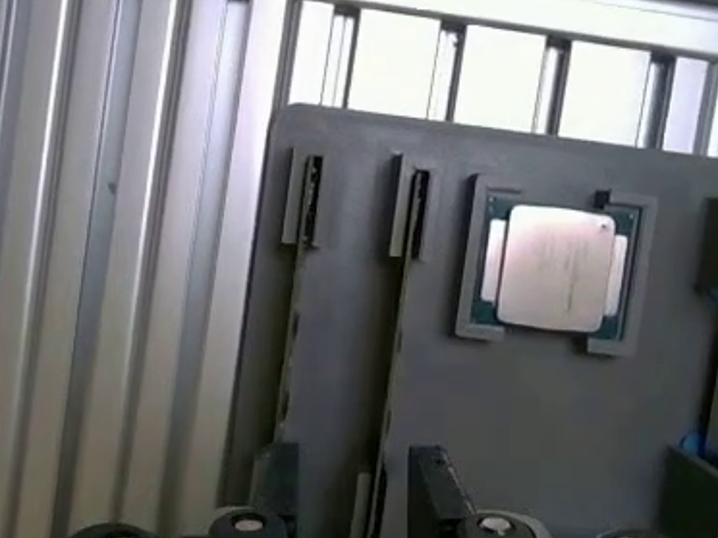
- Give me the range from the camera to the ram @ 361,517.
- 27.0 centimeters
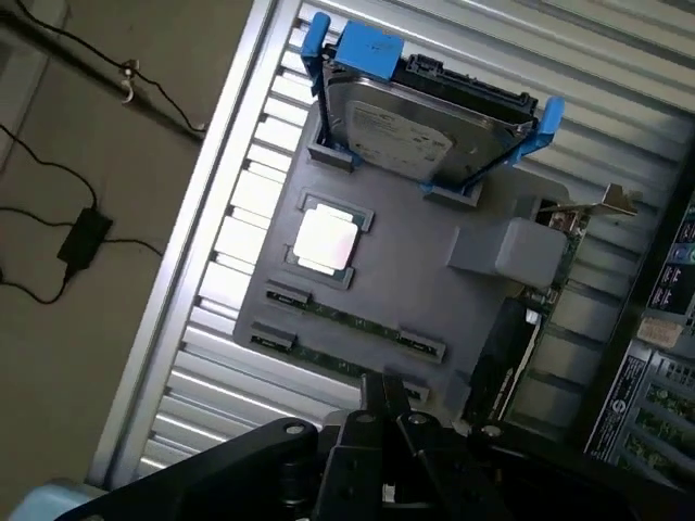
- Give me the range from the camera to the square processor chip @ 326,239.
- 32.5 centimeters
